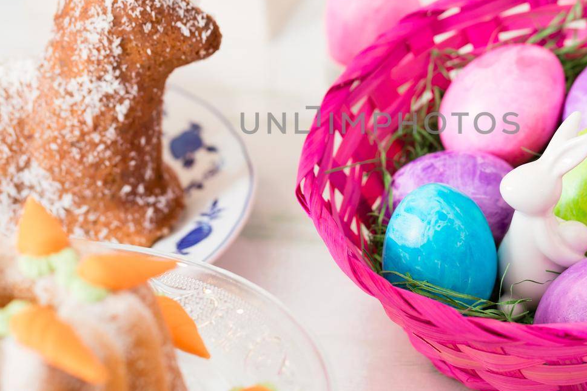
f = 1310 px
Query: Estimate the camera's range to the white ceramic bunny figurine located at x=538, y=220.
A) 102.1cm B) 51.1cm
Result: B
